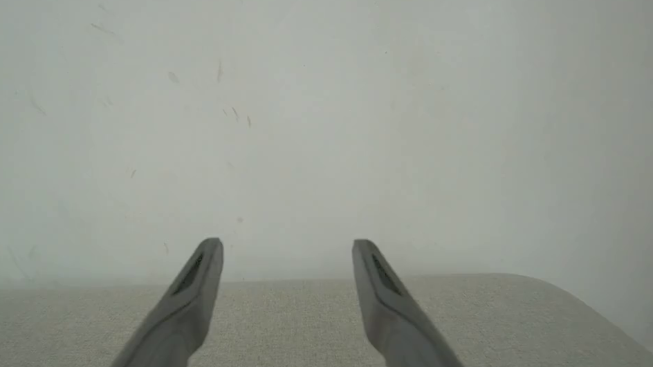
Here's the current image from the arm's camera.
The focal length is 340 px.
**Question:** Depth of pixel column 321, row 232 from the viewer? No need to be exact. Use a full sentence.
**Answer:** The z-distance from the camera to pixel column 321, row 232 is 22 inches.

**Question:** What is the true 3D distance from pixel column 609, row 74 to pixel column 353, row 339? No need to be exact. Use a full sentence.
**Answer:** distance from pixel column 609, row 74 to pixel column 353, row 339 is roughly 20 inches

**Question:** How far is pixel column 207, row 92 from me, looking through this camera? No need to be exact. Use a full sentence.
**Answer:** Seen from the camera, pixel column 207, row 92 lies at a depth of 18 inches.

**Question:** As seen in the photo, which lies farther from the camera: pixel column 353, row 339 or pixel column 408, row 103? Use a full sentence.
**Answer:** Of pixel column 353, row 339 and pixel column 408, row 103, the more remote from the camera is pixel column 408, row 103.

